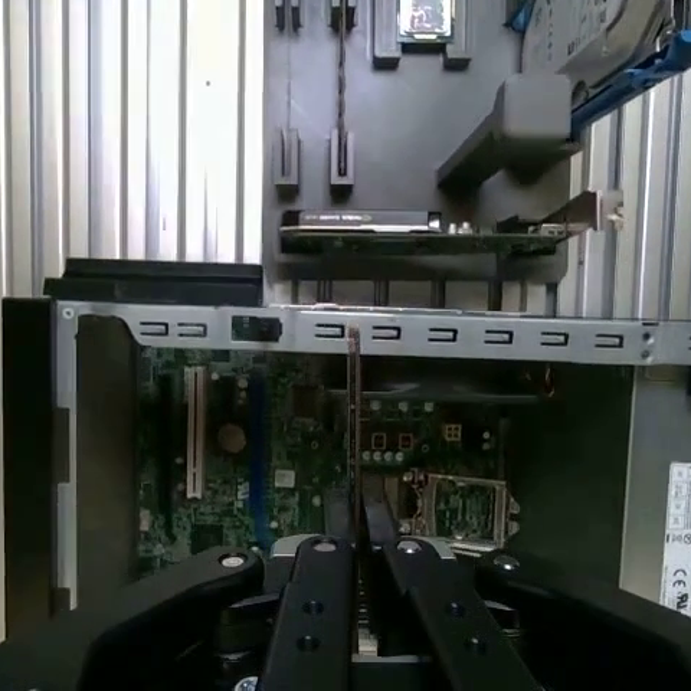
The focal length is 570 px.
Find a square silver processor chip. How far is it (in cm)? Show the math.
Location: (416, 25)
Edge pixels: (399, 20), (451, 20)
Apparent size = 451 − 399 = 52 px
Actual size ≈ 3.3 cm
Depth = focal length × actual size ÷ apparent size = 570 × 3.3 ÷ 52 = 36.2 cm
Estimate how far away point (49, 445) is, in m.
0.23
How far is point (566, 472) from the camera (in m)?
0.30
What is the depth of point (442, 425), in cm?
38.4
